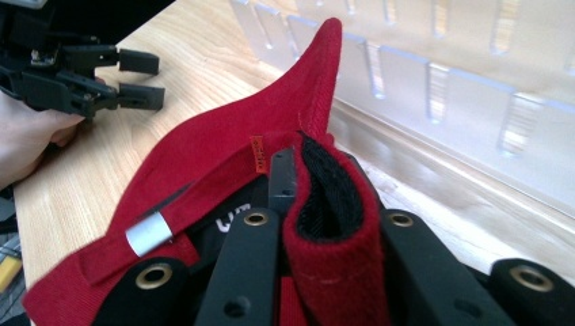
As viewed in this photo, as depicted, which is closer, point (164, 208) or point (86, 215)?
point (164, 208)

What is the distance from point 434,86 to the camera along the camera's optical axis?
0.491 ft

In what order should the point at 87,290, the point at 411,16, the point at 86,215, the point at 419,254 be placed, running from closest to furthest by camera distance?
the point at 419,254 < the point at 87,290 < the point at 411,16 < the point at 86,215

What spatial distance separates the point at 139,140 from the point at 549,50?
0.323 meters

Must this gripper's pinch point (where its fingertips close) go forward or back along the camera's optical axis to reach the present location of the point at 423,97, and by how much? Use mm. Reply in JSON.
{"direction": "forward", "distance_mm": 49}

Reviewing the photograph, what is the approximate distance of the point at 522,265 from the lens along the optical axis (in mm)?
60

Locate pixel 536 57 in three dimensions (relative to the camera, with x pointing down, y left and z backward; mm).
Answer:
(-62, -147, -173)

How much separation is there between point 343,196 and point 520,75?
18.2 centimetres

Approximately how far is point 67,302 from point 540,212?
0.281 metres

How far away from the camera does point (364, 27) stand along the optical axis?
252 mm

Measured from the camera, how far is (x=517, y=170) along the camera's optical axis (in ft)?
0.493

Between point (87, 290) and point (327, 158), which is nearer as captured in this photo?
point (327, 158)

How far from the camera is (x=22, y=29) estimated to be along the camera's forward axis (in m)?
0.221

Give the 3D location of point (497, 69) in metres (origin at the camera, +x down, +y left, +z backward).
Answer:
(-0.062, -0.140, -0.195)

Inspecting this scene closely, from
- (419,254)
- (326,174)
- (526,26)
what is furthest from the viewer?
(526,26)

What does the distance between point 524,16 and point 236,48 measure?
0.250m

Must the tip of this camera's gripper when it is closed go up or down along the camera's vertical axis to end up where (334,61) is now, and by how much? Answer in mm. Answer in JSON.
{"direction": "up", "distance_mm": 60}

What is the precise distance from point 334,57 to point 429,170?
92 millimetres

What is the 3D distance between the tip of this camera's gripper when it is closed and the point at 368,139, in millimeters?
111

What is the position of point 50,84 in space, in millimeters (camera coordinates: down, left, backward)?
(-62, 189, -234)

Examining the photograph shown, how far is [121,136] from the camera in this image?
0.304m

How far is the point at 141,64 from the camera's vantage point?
0.326m

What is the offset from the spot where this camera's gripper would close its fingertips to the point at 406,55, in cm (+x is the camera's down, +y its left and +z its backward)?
(-6.2, -5.2, -3.8)

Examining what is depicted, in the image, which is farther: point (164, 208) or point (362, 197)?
point (164, 208)

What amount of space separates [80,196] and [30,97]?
0.094 metres

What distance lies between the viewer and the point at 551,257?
0.143 meters

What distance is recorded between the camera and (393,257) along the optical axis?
67 millimetres
